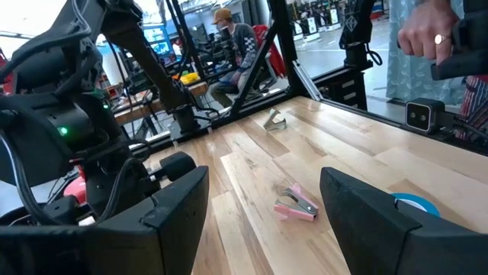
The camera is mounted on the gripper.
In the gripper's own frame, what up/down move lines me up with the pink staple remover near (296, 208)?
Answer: down by 5.5 inches
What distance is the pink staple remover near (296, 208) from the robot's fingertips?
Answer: about 9.2 inches
